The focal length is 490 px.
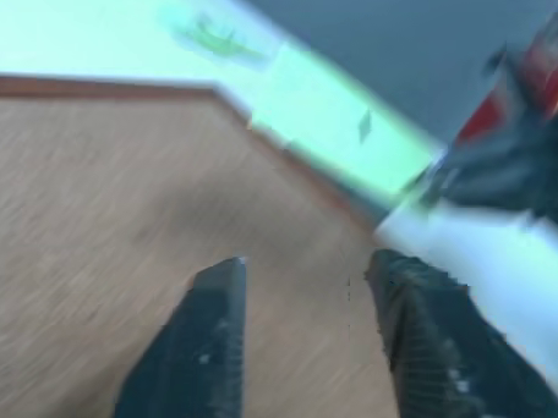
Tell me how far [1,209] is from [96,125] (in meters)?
0.090

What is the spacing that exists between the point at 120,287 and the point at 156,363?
0.380 feet

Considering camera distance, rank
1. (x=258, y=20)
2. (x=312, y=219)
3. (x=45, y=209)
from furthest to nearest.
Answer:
1. (x=258, y=20)
2. (x=312, y=219)
3. (x=45, y=209)

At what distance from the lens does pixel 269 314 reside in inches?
8.03

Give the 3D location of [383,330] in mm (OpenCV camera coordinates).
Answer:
(19, 22, 87)

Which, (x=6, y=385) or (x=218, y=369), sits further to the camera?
(x=6, y=385)

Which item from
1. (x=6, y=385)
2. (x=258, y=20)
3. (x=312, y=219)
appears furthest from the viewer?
(x=258, y=20)

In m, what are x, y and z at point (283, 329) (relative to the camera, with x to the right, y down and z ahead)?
(0.002, 0.051, 0.202)

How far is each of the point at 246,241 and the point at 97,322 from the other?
0.308 ft

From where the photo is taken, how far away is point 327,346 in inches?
8.16

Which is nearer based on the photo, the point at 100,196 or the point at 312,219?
the point at 100,196

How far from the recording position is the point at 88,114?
0.840ft

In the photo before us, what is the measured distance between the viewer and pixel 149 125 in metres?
0.283

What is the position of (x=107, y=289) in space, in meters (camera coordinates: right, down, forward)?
(-0.061, 0.029, 0.169)

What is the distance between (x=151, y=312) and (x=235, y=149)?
16.4 cm

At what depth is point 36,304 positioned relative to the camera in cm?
14.9

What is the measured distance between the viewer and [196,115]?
1.086 ft

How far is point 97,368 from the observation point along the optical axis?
0.471 feet

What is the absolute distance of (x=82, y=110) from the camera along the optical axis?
0.256 m

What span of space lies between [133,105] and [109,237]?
0.130 m

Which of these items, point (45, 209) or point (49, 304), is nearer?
point (49, 304)

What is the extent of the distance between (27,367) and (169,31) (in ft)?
1.344

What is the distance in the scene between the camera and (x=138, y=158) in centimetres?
24.6
